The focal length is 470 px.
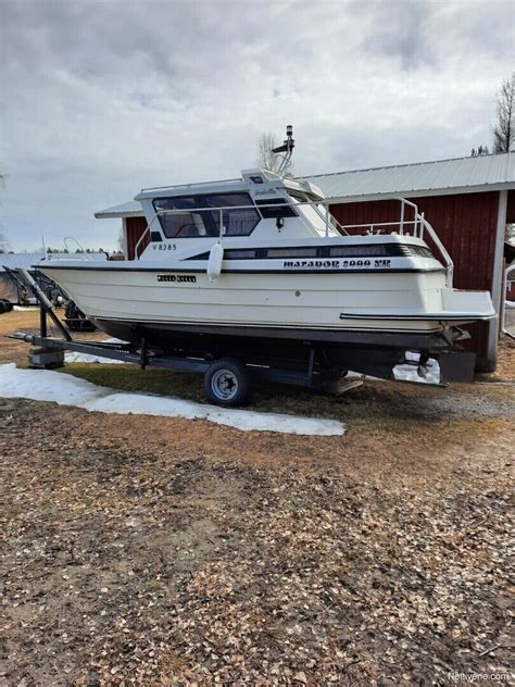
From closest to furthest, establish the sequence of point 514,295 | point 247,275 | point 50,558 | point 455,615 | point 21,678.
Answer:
point 21,678 < point 455,615 < point 50,558 < point 247,275 < point 514,295

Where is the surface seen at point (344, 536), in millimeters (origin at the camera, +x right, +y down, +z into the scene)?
(566, 1248, 3068)

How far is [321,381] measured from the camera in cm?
597

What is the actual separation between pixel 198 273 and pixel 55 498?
3189 millimetres

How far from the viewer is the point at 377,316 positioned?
202 inches

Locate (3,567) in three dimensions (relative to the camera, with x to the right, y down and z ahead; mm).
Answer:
(-1468, 1298, 2744)

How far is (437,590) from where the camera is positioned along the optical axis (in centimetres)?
254

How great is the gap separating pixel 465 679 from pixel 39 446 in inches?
161

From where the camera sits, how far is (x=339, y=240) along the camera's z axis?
17.2 feet

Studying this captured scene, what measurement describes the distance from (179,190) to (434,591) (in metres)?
5.43

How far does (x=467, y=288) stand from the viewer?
8.51 m

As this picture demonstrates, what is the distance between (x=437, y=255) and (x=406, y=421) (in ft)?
13.2

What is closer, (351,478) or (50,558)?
(50,558)

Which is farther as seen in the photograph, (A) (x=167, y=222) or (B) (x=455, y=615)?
(A) (x=167, y=222)

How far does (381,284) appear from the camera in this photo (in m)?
5.09

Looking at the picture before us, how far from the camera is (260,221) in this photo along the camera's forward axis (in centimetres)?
586

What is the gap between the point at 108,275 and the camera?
6.53 meters

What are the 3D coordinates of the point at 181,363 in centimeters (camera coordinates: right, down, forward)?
(-104, 28, 655)

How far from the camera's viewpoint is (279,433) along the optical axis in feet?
16.7

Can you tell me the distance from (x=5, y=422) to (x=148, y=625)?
156 inches

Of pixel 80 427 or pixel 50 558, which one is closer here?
pixel 50 558

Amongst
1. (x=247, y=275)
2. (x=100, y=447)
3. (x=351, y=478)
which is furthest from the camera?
(x=247, y=275)

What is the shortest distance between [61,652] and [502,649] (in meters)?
1.98
